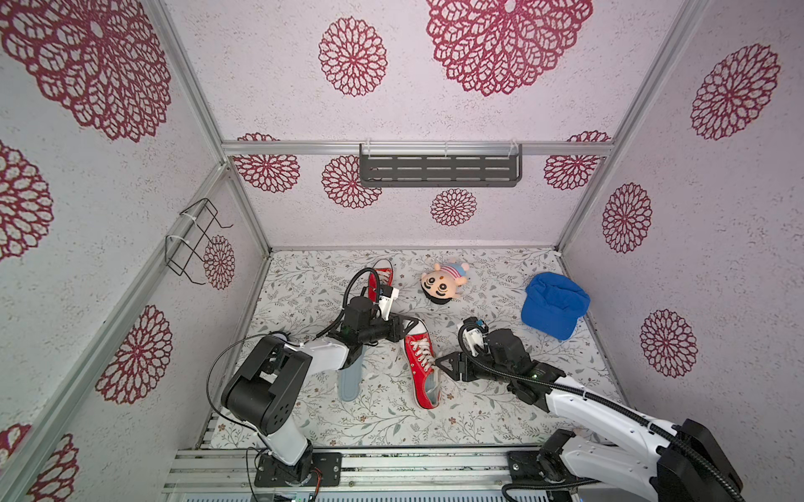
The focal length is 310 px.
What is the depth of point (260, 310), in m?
1.060
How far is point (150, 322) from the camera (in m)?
0.702
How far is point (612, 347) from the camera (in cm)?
100.9
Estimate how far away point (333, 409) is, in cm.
84.7
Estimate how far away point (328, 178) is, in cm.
104.3
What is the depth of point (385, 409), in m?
0.852
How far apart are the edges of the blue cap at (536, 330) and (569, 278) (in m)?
0.249
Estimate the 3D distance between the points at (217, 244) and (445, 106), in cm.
79.5
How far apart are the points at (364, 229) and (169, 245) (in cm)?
63.9
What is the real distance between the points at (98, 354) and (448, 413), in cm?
76.1
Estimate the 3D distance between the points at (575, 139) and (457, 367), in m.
0.784
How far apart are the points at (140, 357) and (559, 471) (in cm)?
93.0
